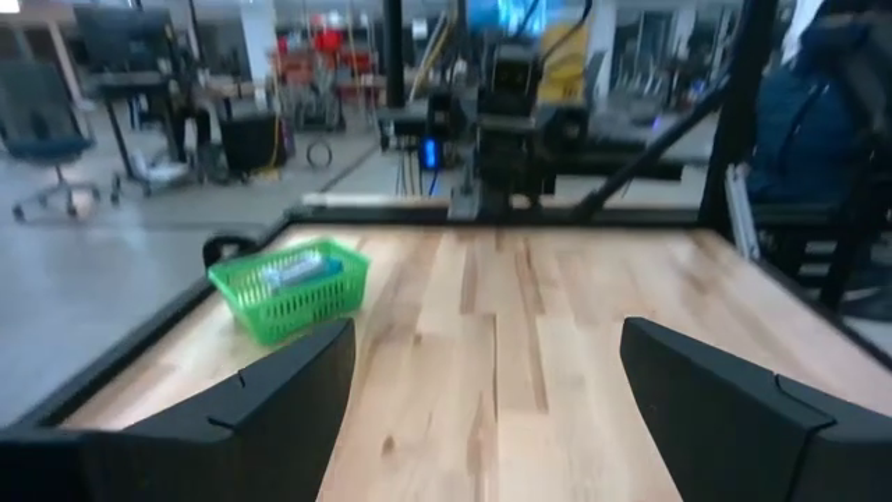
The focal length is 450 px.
Operator: Horizontal alignment with the green basket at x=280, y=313 requires moving which way, left or right?
Robot: left
Operator: i need the depth for the green basket
Measure in m. Digits only.
Robot: 0.469
